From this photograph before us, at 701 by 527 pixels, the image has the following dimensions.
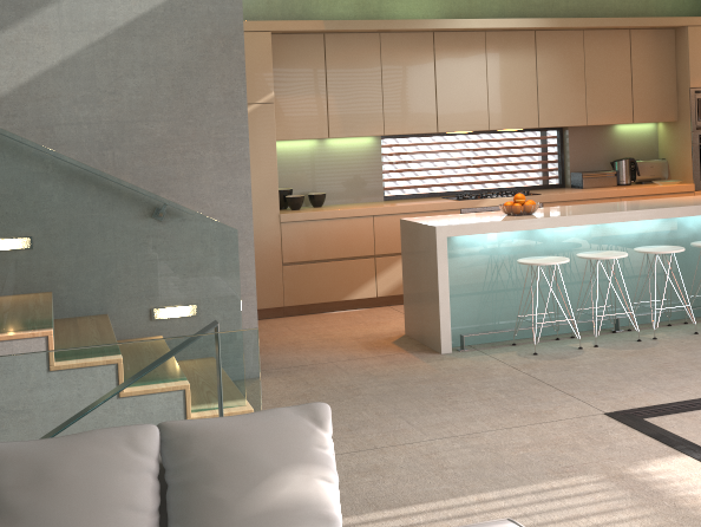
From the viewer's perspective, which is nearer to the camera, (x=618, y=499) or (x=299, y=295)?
(x=618, y=499)

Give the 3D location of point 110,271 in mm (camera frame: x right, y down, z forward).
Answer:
(-1218, 31, 5447)

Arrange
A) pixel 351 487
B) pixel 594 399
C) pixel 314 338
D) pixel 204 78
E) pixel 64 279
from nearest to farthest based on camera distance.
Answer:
pixel 351 487 → pixel 64 279 → pixel 594 399 → pixel 204 78 → pixel 314 338

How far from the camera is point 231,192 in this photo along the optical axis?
22.7ft

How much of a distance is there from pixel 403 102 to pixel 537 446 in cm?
489

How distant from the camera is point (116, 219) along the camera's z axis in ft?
17.8

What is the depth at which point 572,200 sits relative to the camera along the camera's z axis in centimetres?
983

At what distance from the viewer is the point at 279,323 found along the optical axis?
8975 mm

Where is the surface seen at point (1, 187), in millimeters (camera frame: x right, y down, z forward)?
(-1714, -382, 5262)

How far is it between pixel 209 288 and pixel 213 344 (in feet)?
7.04

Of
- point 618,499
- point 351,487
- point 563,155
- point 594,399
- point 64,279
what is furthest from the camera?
point 563,155

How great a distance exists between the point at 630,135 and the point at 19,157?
279 inches

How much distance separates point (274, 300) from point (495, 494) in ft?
15.6

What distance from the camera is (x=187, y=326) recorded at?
5587 millimetres

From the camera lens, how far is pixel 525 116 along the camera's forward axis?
987cm

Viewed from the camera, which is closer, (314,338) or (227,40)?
(227,40)

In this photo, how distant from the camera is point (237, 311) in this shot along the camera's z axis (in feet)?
18.5

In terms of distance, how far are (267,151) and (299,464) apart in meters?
6.33

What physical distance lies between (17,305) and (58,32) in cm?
200

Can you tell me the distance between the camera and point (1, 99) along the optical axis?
21.2 feet

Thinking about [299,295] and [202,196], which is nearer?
[202,196]

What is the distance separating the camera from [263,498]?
282 centimetres

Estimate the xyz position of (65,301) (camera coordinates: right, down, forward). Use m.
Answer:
(-1.43, 0.18, 5.41)
